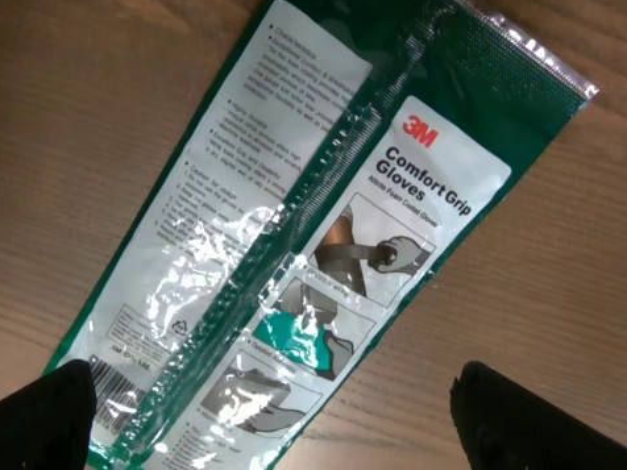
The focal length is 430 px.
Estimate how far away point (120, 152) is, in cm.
20.4
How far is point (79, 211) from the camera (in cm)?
21.3
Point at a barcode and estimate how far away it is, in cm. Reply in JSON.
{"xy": [119, 395], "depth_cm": 24.1}
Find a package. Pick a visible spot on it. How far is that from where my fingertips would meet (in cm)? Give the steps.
Where the fingertips would meet: pixel (266, 385), depth ≈ 9.5 cm
Package: pixel (389, 103), depth ≈ 18.9 cm
Ahead = object depth − fingertip depth = 18.9 − 9.5 = 9.4 cm
Right of the fingertips ≈ 5.4 cm
Down from the fingertips ≈ -9.2 cm
Total distance = √(ahead² + right² + down²) = √(9.4² + 5.4² + (-9.2)²) = 14.2 cm
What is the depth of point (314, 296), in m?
0.214
